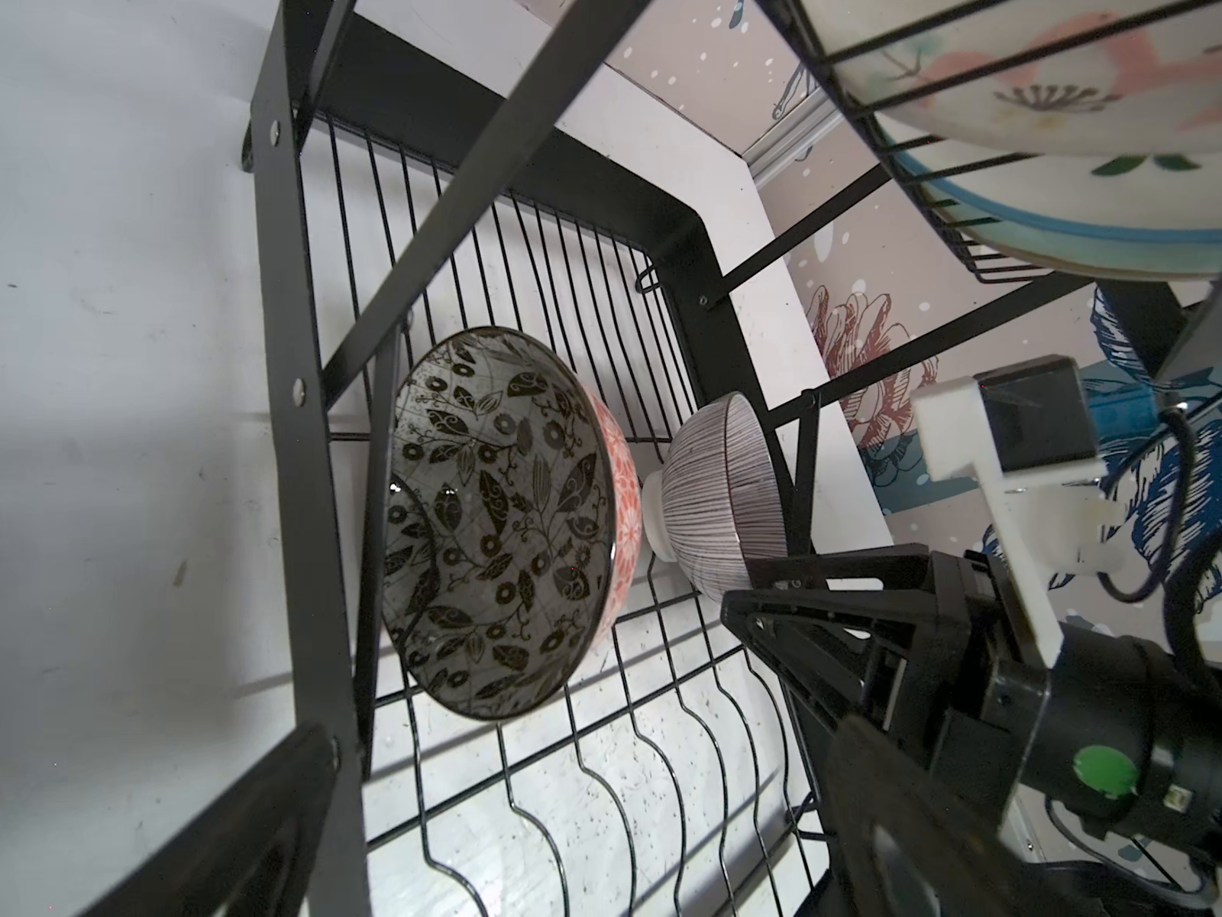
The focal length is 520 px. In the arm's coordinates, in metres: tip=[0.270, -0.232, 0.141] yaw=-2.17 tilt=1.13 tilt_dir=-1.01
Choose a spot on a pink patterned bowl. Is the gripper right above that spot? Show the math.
Pink patterned bowl: pixel (507, 524)
Where the gripper would land: (333, 753)
Offset right in the picture ~ 0.041 m
Offset up in the picture ~ 0.078 m
Picture right, in the arm's axes = (cos(yaw), sin(yaw)) = (cos(-2.17), sin(-2.17)) = (-0.564, -0.826)
Picture up, in the arm's axes = (-sin(yaw), cos(yaw)) = (0.826, -0.564)
Move = offset right * picture right + offset up * picture up = 0.041 * (-0.564, -0.826) + 0.078 * (0.826, -0.564) = (0.041, -0.078) m
Goal = tip + move = (0.270, -0.232) + (0.041, -0.078) = (0.311, -0.310) m
Length of the move = sqrt(0.041**2 + (-0.078)**2) = 0.088 m
Lined up (within 0.02 m)? 0.088 >= 0.02, so no
